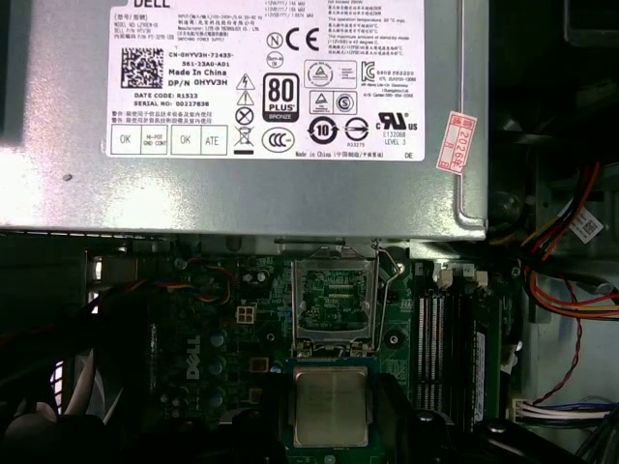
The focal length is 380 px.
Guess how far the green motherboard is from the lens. Approximately 232 mm
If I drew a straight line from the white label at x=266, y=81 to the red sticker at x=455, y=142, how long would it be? Approximately 49 mm
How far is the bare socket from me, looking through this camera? Approximately 235 mm
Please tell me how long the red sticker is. Approximately 15 mm
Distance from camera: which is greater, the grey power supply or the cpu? The cpu
